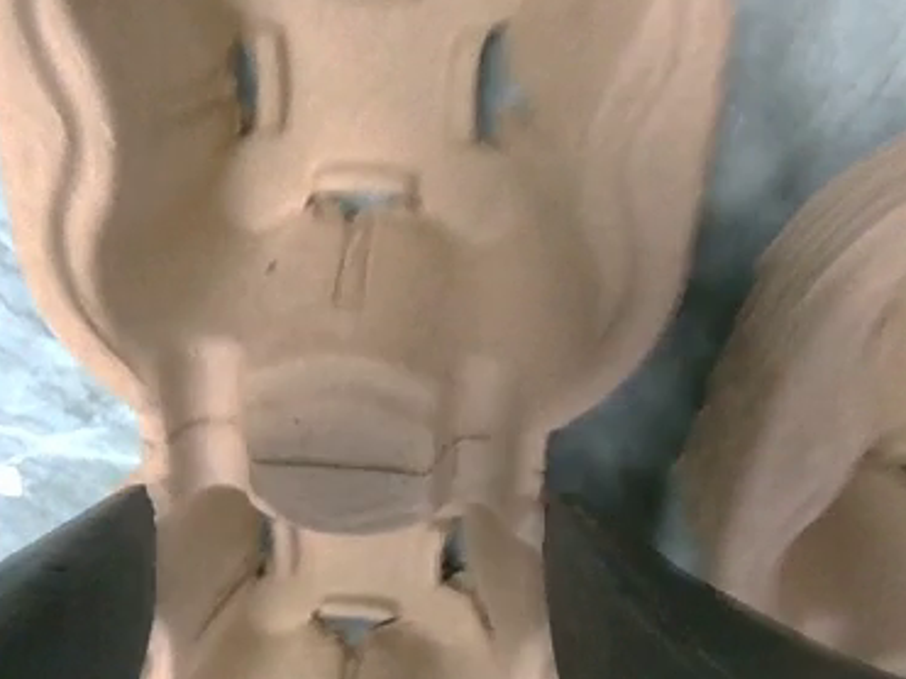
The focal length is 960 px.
What is the projected distance from the fingertips to the brown pulp cup carrier located at column 355, row 84 along the approach direction (centimeters)? Round it.
Answer: about 7 cm
Is the gripper's aim off the brown pulp cup carrier located at column 355, row 84 by no more than 5.1 cm? Answer yes or no.
Answer: yes
